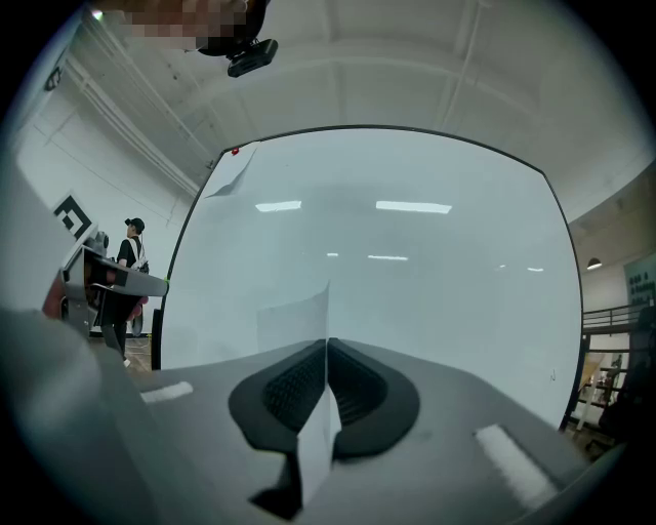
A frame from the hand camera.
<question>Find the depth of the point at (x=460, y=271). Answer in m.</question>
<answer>0.206 metres</answer>
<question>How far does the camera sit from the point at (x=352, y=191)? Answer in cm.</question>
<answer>27.8 centimetres</answer>
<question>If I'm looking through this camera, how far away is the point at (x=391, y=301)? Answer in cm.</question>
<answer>21.3 centimetres</answer>
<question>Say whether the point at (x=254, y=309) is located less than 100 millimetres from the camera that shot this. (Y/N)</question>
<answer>N</answer>
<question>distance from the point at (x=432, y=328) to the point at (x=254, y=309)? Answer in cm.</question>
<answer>28.1 centimetres</answer>
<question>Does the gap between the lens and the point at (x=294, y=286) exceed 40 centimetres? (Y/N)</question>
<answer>N</answer>
